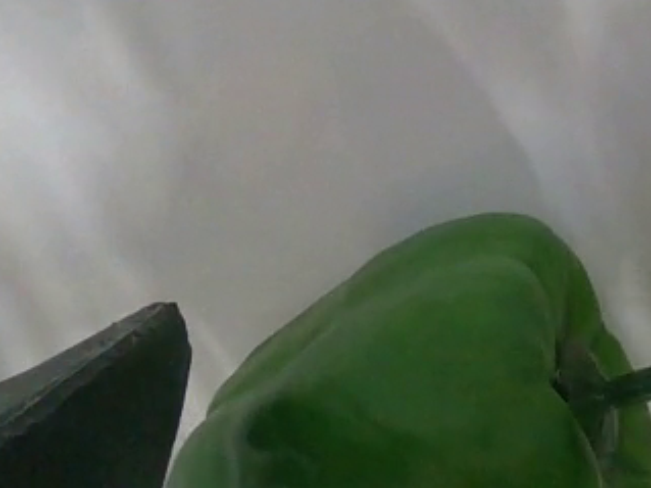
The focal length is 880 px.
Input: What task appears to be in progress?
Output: Possibly approaching a vegetable to grasp it.
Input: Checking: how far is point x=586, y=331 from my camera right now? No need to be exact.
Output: 159 mm
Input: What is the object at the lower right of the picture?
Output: It is a green bell pepper.
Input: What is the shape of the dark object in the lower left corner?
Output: It is wedge-like, tapering to a blunt tip at its upper right.
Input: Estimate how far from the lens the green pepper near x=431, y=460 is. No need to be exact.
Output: 126 mm
